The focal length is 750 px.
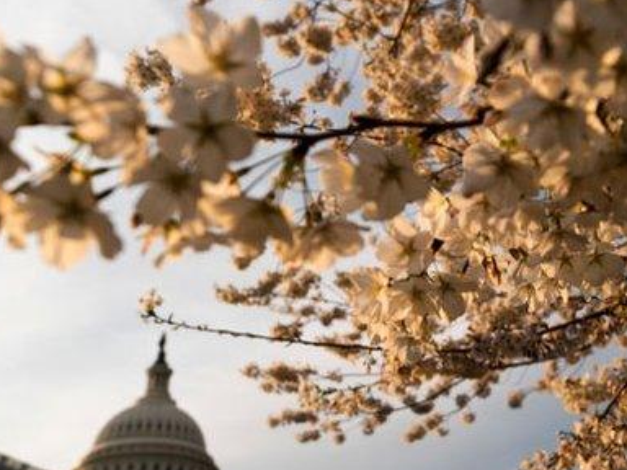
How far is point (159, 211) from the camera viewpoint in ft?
5.08

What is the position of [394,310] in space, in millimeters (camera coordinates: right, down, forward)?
(248, 227, 2226)

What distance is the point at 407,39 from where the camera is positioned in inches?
294

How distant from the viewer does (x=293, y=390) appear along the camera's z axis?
7.07m

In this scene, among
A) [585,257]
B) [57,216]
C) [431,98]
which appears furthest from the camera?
[431,98]

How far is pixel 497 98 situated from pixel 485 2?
0.26 m

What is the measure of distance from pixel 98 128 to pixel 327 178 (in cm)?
49

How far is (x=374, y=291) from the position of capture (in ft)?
7.46

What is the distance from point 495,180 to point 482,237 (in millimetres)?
423

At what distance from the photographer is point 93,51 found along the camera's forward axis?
154 centimetres

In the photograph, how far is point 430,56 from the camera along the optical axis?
26.1 ft

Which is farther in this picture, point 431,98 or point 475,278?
point 431,98

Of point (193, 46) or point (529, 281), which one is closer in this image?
point (193, 46)

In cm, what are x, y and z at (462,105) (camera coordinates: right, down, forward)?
(36, -31, 175)

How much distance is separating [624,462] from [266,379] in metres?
3.70

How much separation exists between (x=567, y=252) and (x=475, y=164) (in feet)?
1.61

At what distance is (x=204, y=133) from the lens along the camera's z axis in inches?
61.3

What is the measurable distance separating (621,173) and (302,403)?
4502 mm

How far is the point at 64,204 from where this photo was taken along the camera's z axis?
1.56 m

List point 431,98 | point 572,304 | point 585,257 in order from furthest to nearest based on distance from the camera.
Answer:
1. point 431,98
2. point 572,304
3. point 585,257

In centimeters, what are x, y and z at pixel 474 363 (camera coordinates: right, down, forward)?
(98, 78, 442)

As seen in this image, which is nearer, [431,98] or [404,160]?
[404,160]

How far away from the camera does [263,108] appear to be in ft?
8.52
